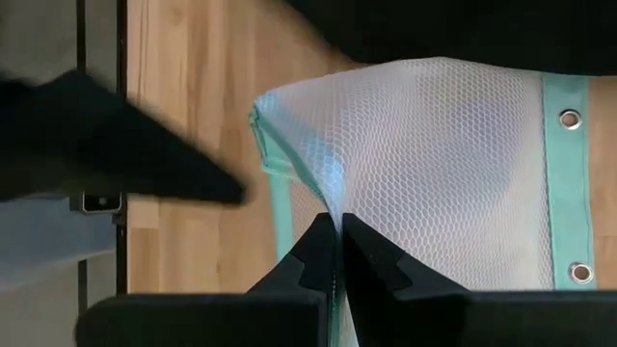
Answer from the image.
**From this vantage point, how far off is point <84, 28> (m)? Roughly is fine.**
about 1.64 metres

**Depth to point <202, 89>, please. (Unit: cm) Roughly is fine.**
about 34 centimetres

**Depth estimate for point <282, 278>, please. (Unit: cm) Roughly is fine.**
about 6 centimetres

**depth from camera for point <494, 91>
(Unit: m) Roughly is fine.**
about 0.22 metres

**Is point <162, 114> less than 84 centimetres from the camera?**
yes

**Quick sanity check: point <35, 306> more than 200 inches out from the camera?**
no

